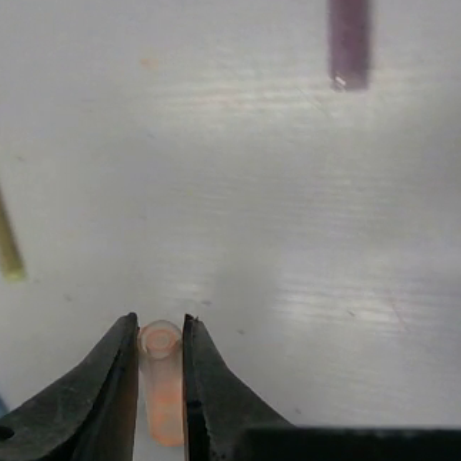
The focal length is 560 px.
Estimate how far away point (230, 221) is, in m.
0.26
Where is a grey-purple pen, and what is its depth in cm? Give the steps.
Pixel: (343, 39)
Edges: (330, 6), (368, 6)
Size in the image = 368 - 330 = 38 px
Real size ≈ 1.5 cm
Depth = focal length · real size / size in the image = 560 · 1.5 / 38 = 22.1 cm
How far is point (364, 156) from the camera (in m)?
0.22
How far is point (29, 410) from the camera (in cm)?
8.8
